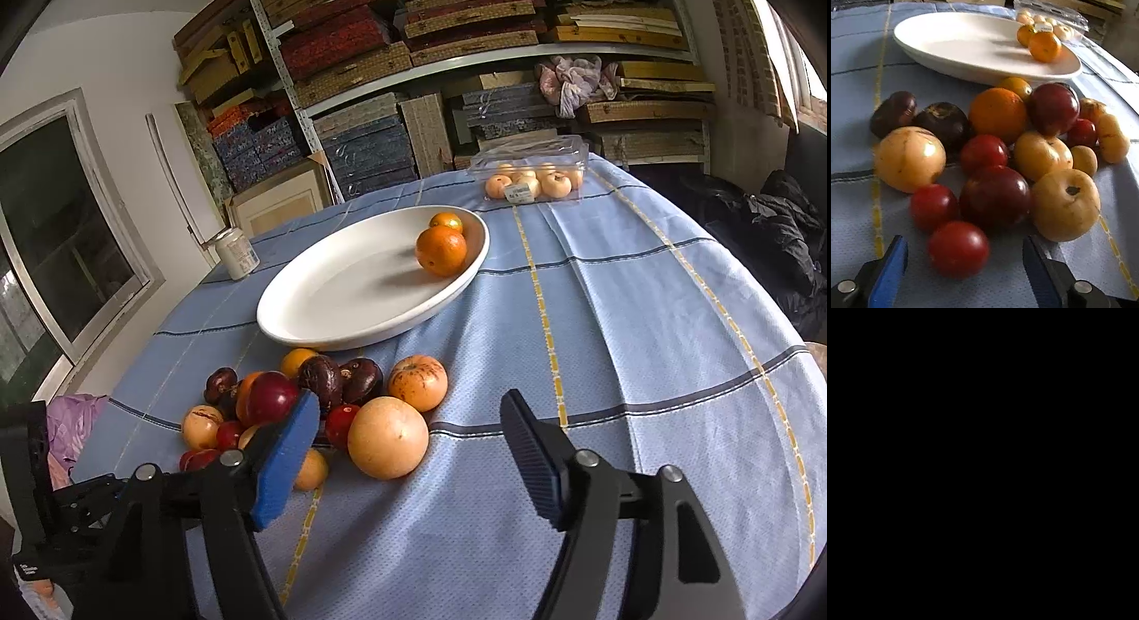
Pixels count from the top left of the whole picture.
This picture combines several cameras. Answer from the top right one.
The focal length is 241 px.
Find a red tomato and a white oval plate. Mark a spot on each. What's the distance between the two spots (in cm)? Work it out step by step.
Red tomato: pixel (959, 248), depth: about 11.0 cm
White oval plate: pixel (964, 41), depth: about 32.4 cm
Difference across the image: about 24.1 cm
Depth difference = 32.4 - 11.0 = 21.4 cm
Straight-line distance = sqrt(difference across the image^2 + depth difference^2) = sqrt(24.1^2 + 21.4^2) = 32.2 cm
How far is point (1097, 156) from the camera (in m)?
0.206
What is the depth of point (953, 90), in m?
0.240
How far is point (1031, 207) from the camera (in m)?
0.136
